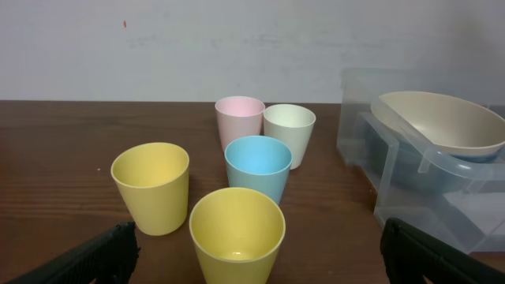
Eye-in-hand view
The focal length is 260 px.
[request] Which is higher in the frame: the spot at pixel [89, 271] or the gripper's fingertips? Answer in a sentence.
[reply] In the frame, the gripper's fingertips appear higher than the spot at pixel [89, 271].
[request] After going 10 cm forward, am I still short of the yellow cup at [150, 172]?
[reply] Yes.
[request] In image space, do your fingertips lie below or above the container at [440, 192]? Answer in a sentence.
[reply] In the picture, the fingertips are below the container at [440, 192].
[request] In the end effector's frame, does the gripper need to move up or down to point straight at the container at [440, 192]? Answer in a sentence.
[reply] In the gripper frame, pointing straight at the container at [440, 192] requires the gripper to move down.
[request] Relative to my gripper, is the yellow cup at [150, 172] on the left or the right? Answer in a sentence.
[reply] Compared with the jaws, the yellow cup at [150, 172] is off to the left.
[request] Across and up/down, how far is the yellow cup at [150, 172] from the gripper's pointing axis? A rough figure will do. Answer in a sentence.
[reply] Aligning the claw with the yellow cup at [150, 172] in the gripper's own frame takes 12 cm to the left and 9 cm down.
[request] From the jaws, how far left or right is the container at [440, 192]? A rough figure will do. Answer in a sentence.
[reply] The sideways correction needed to align the end effector with the container at [440, 192] is 18 cm to the right.
